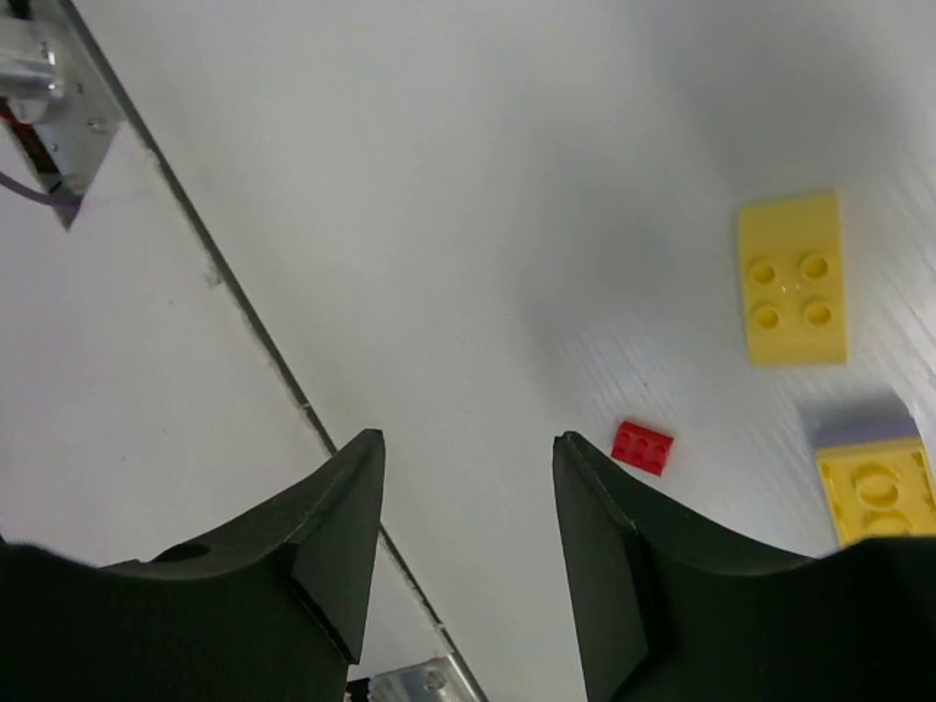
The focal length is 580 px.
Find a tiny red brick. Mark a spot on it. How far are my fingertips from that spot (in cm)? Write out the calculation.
Where the fingertips would meet: at (467, 441), depth ~ 14.9 cm
Tiny red brick: at (641, 446), depth ~ 25.5 cm
Ahead = object depth - fingertip depth = 25.5 - 14.9 = 10.6 cm
Right of the fingertips ~ 7.5 cm
Down from the fingertips ~ 1.8 cm
Distance = sqrt(ahead**2 + right**2 + down**2) = sqrt(10.6**2 + 7.5**2 + 1.8**2) = 13.1 cm
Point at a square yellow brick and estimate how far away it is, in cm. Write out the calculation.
Location: (787, 237)
Opposite edges: (787, 199), (797, 363)
Size in pixels = sqrt((797 - 787)**2 + (363 - 199)**2) = 164 px
Real size ~ 6.0 cm
Distance from the camera = focal length * real size / size in pixels = 580 * 6.0 / 164 = 21.2 cm
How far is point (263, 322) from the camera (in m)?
0.37
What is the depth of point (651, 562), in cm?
7.0
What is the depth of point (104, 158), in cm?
39.9
